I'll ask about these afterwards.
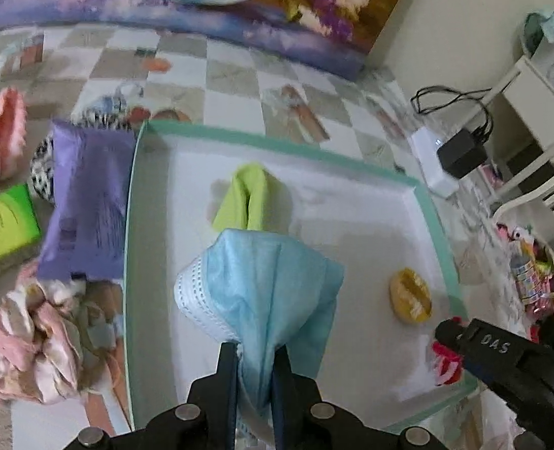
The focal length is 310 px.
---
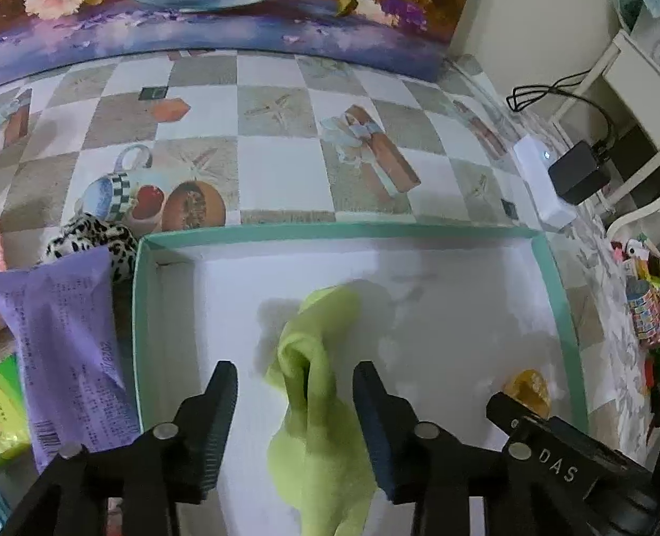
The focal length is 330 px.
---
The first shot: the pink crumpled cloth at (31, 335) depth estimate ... 4.5 inches
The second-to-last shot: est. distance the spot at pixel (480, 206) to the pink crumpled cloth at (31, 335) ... 25.1 inches
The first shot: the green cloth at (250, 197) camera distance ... 7.2 inches
